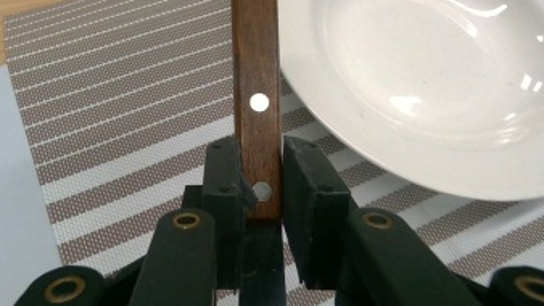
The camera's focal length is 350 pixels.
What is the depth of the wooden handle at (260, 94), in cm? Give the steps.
Physical span ≈ 1.3 cm
Endpoints: (234, 95), (279, 94)
Span in pixels = √((279 - 234)² + (95 - 94)²) = 45 px
Distance = focal length × physical span / span in pixels = 350 × 1.3 / 45 = 10.1 cm
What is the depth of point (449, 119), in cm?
20.7
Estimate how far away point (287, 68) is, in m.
0.182
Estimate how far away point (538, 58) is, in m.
0.215
